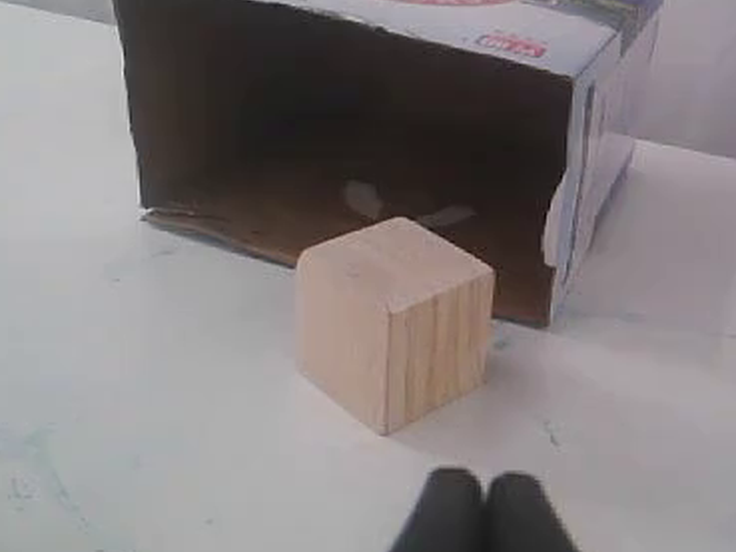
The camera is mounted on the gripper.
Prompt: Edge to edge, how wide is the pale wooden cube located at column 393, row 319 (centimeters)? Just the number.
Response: 8.4

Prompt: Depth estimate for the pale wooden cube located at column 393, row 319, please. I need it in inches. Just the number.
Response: 14.9

